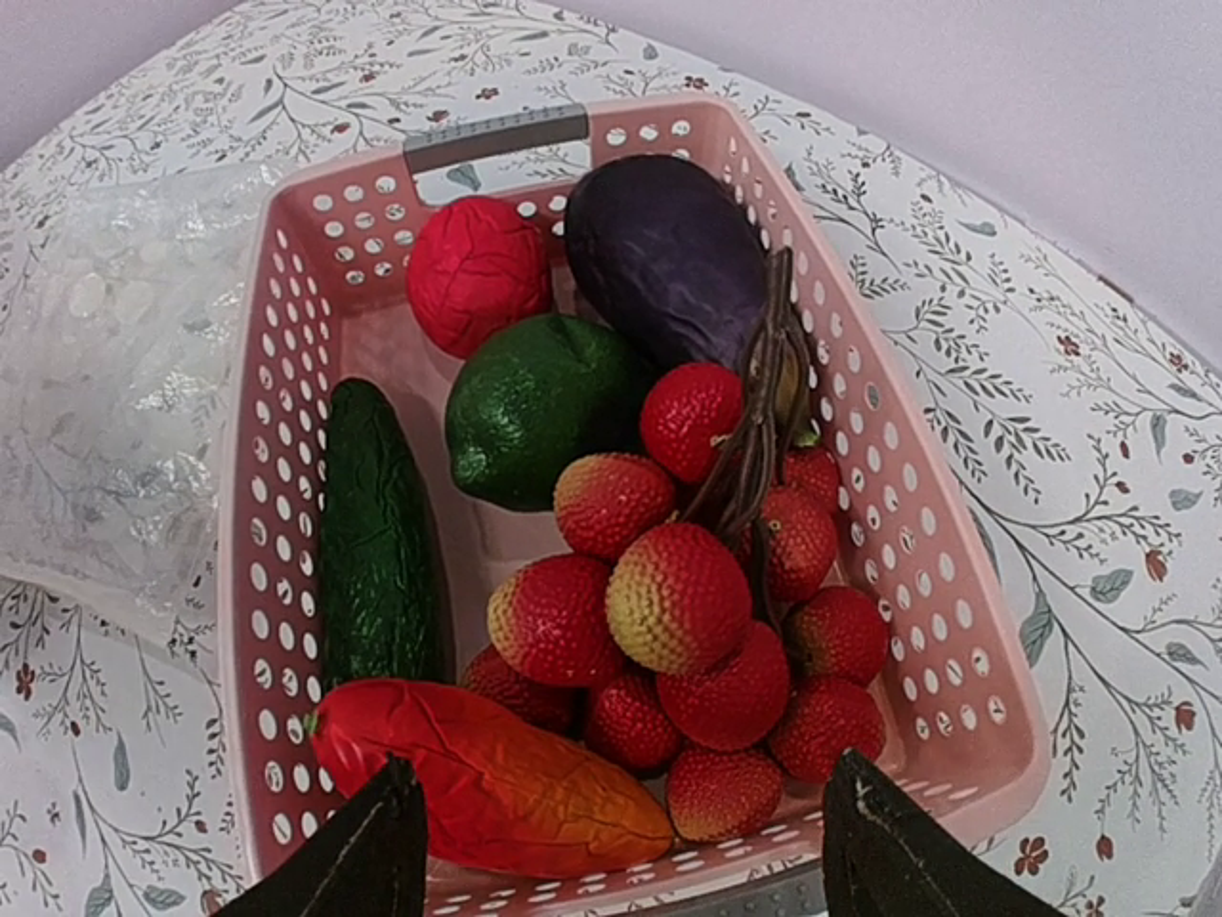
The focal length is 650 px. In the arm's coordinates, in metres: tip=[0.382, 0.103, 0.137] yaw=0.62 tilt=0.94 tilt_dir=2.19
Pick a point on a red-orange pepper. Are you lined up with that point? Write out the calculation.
Red-orange pepper: pixel (524, 803)
Spot straight below the gripper: (624, 782)
Offset right in the image ≈ -0.026 m
Offset up in the image ≈ -0.005 m
Image right, in the arm's axes = (cos(yaw), sin(yaw)) = (cos(0.62), sin(0.62)) = (0.814, 0.581)
Image up, in the arm's axes = (-sin(yaw), cos(yaw)) = (-0.581, 0.814)
Move = offset right × image right + offset up × image up = -0.026 × (0.814, 0.581) + (-0.005) × (-0.581, 0.814) = (-0.018, -0.019) m
New position = tip + move = (0.382, 0.103) + (-0.018, -0.019) = (0.364, 0.084) m
Length of the move = √((-0.018)² + (-0.019)²) = 0.026 m
Lined up (within 0.02 m)? 0.026 ≥ 0.02, so no
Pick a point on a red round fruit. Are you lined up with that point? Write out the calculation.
Red round fruit: pixel (728, 705)
Spot straight below the gripper: (624, 782)
Offset right in the image ≈ 0.028 m
Offset up in the image ≈ 0.020 m
Image right, in the arm's axes = (cos(yaw), sin(yaw)) = (cos(0.62), sin(0.62)) = (0.814, 0.581)
Image up, in the arm's axes = (-sin(yaw), cos(yaw)) = (-0.581, 0.814)
Move = offset right × image right + offset up × image up = 0.028 × (0.814, 0.581) + 0.020 × (-0.581, 0.814) = (0.011, 0.033) m
New position = tip + move = (0.382, 0.103) + (0.011, 0.033) = (0.393, 0.136) m
Length of the move = √(0.011² + 0.033²) = 0.035 m
Lined up (within 0.02 m)? 0.035 ≥ 0.02, so no
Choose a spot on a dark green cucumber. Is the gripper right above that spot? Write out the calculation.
Dark green cucumber: pixel (384, 600)
Spot straight below the gripper: (624, 782)
Offset right in the image ≈ -0.075 m
Offset up in the image ≈ 0.056 m
Image right, in the arm's axes = (cos(yaw), sin(yaw)) = (cos(0.62), sin(0.62)) = (0.814, 0.581)
Image up, in the arm's axes = (-sin(yaw), cos(yaw)) = (-0.581, 0.814)
Move = offset right × image right + offset up × image up = -0.075 × (0.814, 0.581) + 0.056 × (-0.581, 0.814) = (-0.094, 0.002) m
New position = tip + move = (0.382, 0.103) + (-0.094, 0.002) = (0.288, 0.105) m
Length of the move = √((-0.094)² + 0.002²) = 0.094 m
Lined up (within 0.02 m)? 0.094 ≥ 0.02, so no
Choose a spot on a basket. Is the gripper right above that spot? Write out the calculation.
Basket: pixel (329, 316)
Spot straight below the gripper: (624, 782)
Offset right in the image ≈ -0.134 m
Offset up in the image ≈ 0.198 m
Image right, in the arm's axes = (cos(yaw), sin(yaw)) = (cos(0.62), sin(0.62)) = (0.814, 0.581)
Image up, in the arm's axes = (-sin(yaw), cos(yaw)) = (-0.581, 0.814)
Move = offset right × image right + offset up × image up = -0.134 × (0.814, 0.581) + 0.198 × (-0.581, 0.814) = (-0.224, 0.083) m
New position = tip + move = (0.382, 0.103) + (-0.224, 0.083) = (0.158, 0.186) m
Length of the move = √((-0.224)² + 0.083²) = 0.239 m
Lined up (within 0.02 m)? 0.239 ≥ 0.02, so no
